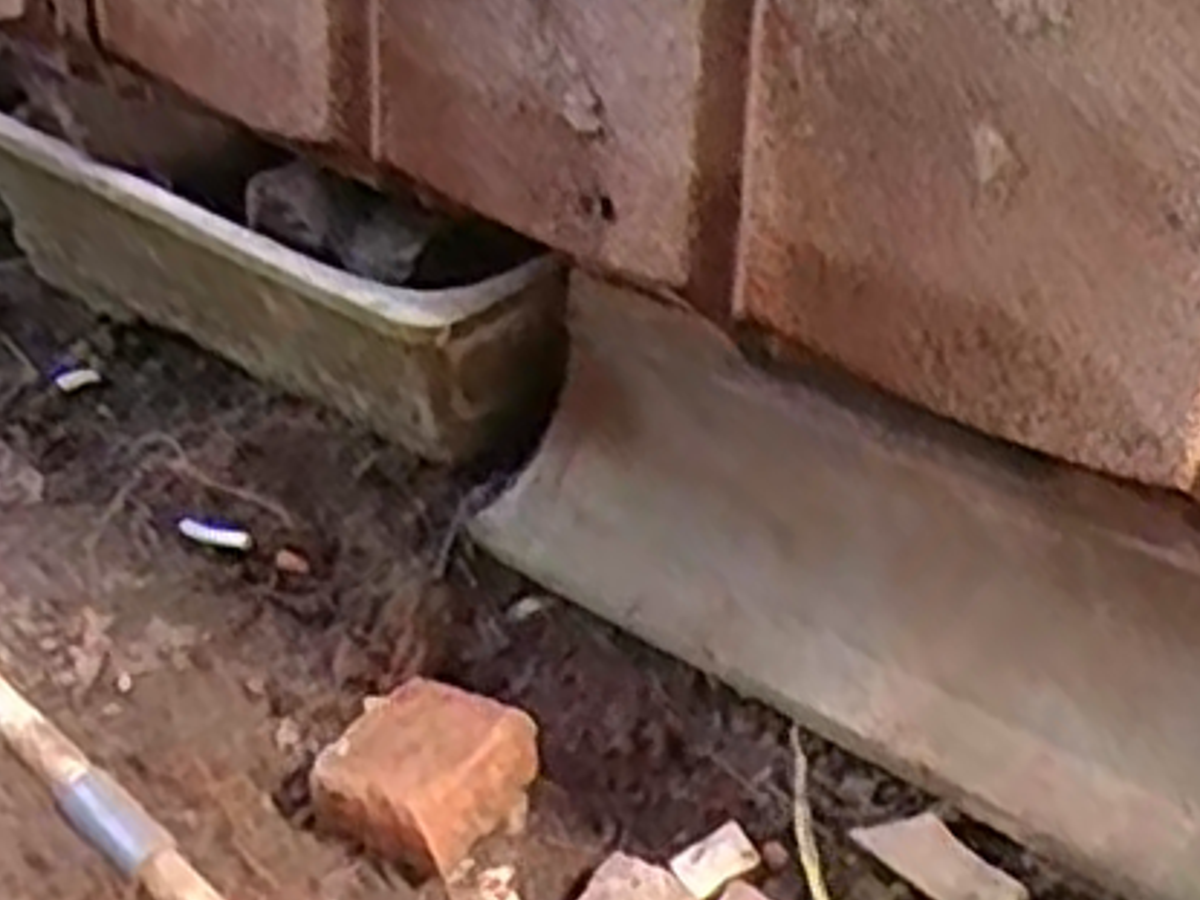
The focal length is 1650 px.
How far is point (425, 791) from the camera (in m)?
0.79
